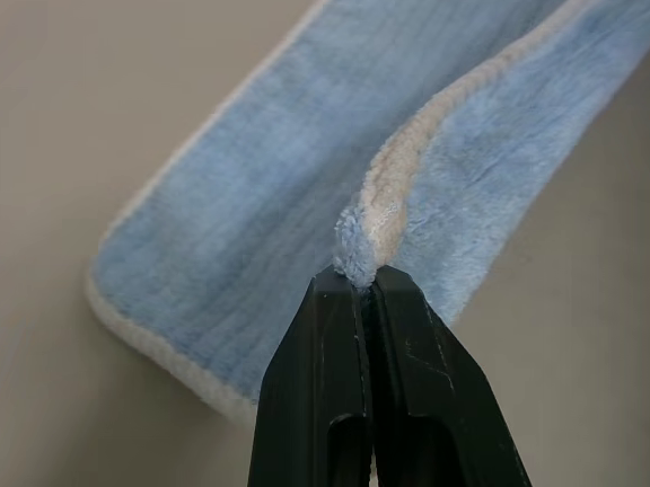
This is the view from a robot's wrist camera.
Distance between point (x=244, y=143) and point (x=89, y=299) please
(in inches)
Approx. 3.7 in

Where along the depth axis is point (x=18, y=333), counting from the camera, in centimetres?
Approx. 16.6 cm

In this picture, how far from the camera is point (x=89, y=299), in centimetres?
Approx. 17.1 cm

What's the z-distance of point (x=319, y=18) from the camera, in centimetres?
Approx. 24.2 cm

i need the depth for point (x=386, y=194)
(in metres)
Approx. 0.096 m

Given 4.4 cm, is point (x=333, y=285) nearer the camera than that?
Nope

